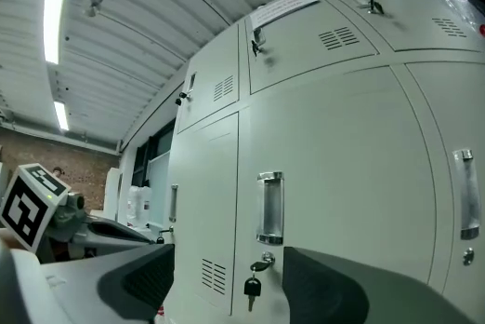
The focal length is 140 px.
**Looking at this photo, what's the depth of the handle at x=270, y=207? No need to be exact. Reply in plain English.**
The handle at x=270, y=207 appears at a camera distance of 21 centimeters.

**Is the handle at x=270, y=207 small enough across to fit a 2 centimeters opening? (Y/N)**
N

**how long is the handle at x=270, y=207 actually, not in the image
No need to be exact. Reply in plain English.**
The estimate for the length of the handle at x=270, y=207 is 11 centimeters.

